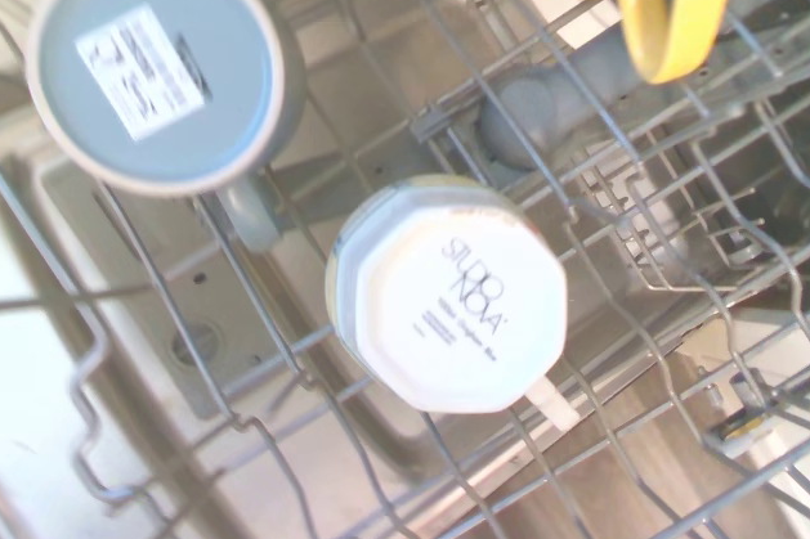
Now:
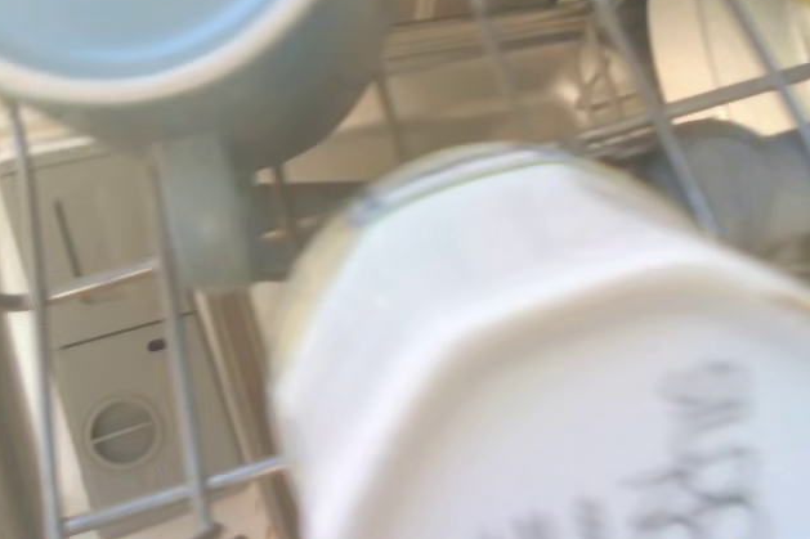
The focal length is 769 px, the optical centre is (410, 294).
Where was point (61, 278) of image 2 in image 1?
[117, 246]
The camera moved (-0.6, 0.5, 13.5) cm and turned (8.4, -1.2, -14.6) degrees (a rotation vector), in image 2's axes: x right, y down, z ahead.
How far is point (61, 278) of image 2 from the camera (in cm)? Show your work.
Same point in image 1: (117, 246)
Lens distortion: small
Without the rotation = (117, 246) rotated by (-8.4, 1.2, 14.6) degrees = (144, 288)
Shift in x = 144 − 61 = 83 px
Pixels from centre = 144 − 410 = -266 px
Depth = (focal length × move right − pixels from centre × move ahead) / shift = (769 × (-0.6) − (-266) × 13.5) / 83 = (-461.4 − (-3591)) / 83 = 3129.6 / 83 = 37.7 cm
